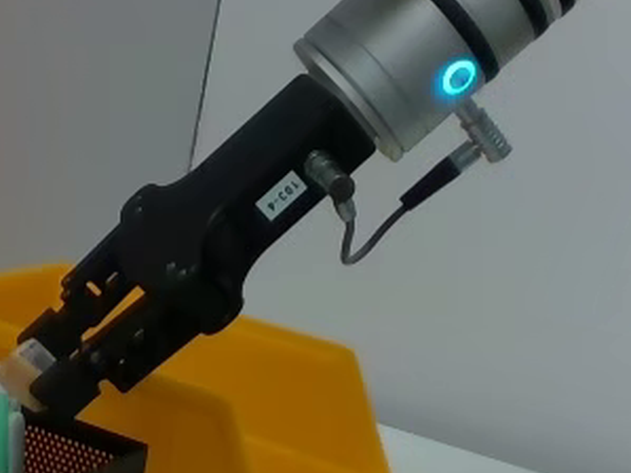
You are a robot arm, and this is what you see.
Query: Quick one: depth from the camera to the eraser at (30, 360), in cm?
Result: 48.4 centimeters.
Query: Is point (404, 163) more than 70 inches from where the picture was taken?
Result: No.
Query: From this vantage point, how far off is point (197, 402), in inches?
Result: 20.8 inches.
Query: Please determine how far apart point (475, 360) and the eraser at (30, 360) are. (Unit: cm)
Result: 52.1 centimeters.
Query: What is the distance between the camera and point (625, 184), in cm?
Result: 90.6 centimeters.
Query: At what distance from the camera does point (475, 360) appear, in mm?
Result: 952 millimeters.
